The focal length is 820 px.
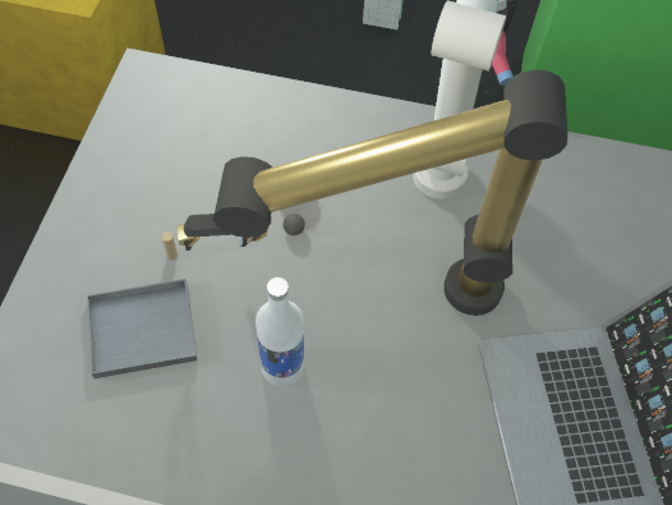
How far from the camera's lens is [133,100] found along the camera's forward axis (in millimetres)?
1756

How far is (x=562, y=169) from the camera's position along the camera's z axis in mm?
1698

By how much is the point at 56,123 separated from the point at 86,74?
316 millimetres

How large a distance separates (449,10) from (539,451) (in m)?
0.730

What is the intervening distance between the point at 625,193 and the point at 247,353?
2.702ft

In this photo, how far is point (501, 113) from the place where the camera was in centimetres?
109.4

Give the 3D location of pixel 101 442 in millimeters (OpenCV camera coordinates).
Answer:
(-396, 321, 1380)

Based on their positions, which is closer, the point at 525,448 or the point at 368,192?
the point at 525,448

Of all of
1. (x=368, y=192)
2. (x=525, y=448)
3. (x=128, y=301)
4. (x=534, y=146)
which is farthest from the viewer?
(x=368, y=192)

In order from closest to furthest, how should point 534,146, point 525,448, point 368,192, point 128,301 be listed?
point 534,146 → point 525,448 → point 128,301 → point 368,192

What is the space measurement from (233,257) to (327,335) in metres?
0.242

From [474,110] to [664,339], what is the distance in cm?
55.2

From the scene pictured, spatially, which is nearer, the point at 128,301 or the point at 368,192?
the point at 128,301

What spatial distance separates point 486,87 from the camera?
2.817m

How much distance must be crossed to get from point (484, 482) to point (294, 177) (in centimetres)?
61.0

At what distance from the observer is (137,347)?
1.467 meters

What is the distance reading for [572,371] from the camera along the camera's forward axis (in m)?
1.462

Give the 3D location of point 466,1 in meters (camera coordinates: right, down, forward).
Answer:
(0.200, -0.382, 1.257)

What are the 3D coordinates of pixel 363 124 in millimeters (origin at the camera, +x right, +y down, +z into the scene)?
(58, -271, 1741)

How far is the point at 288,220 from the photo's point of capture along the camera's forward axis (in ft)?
5.144

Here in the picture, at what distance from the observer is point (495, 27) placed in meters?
1.185

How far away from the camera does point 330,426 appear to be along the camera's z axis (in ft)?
4.622
